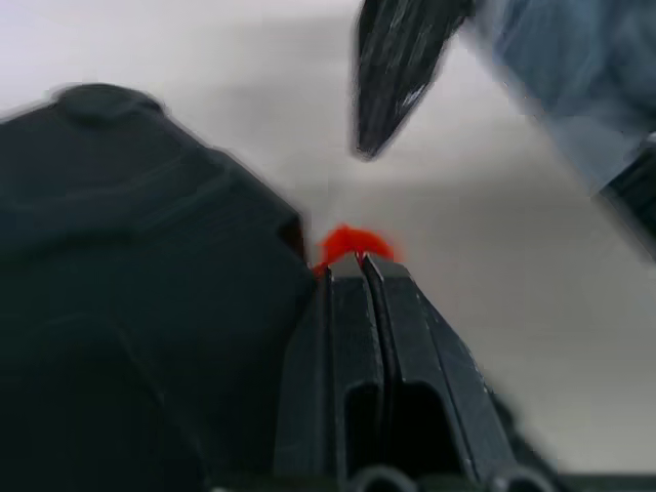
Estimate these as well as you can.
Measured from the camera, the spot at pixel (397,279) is 0.08 m away.
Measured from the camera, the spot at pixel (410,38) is 0.13 m away.
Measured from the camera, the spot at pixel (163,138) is 0.12 m away.
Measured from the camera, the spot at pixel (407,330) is 0.07 m away.
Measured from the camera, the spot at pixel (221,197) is 0.11 m away.
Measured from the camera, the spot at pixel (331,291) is 0.08 m away.
